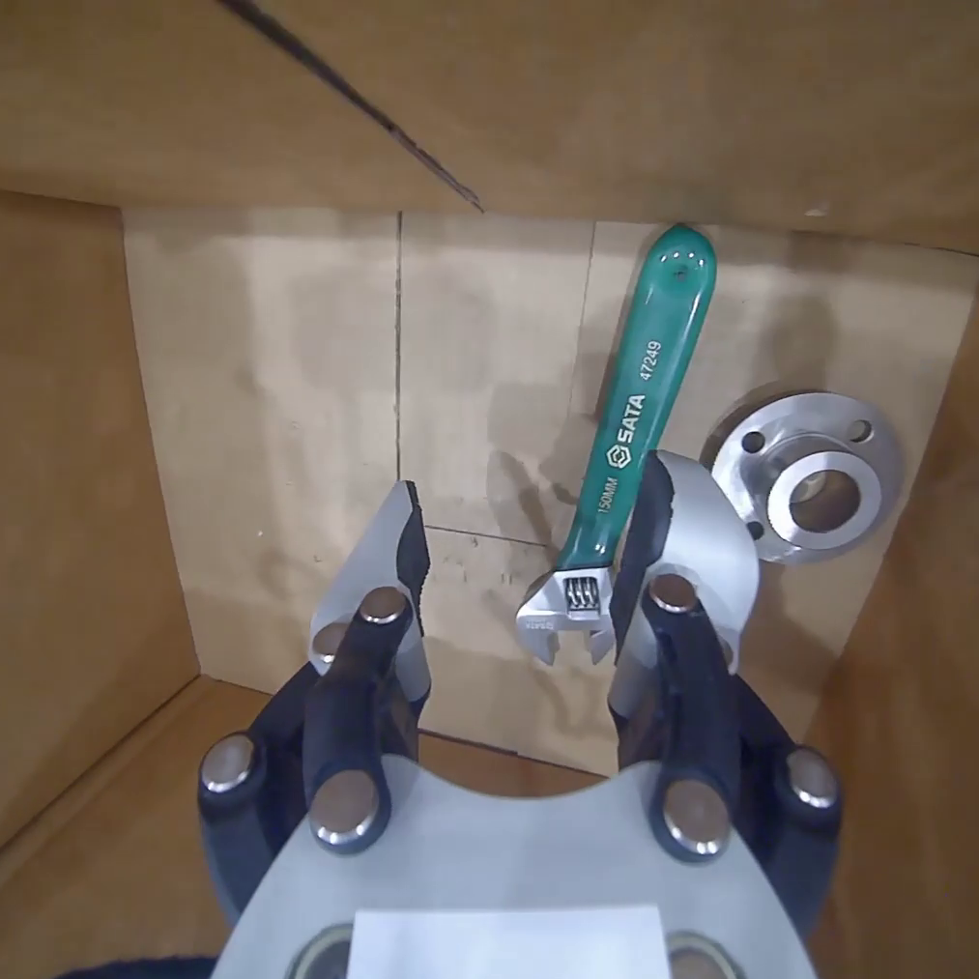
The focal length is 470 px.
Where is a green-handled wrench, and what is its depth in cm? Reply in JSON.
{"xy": [676, 285], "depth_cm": 12.4}
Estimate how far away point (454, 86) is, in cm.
6.1
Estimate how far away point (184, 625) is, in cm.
22.2
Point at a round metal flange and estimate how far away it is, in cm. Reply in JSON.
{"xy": [808, 469], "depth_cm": 12.2}
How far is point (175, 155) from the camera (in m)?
0.095
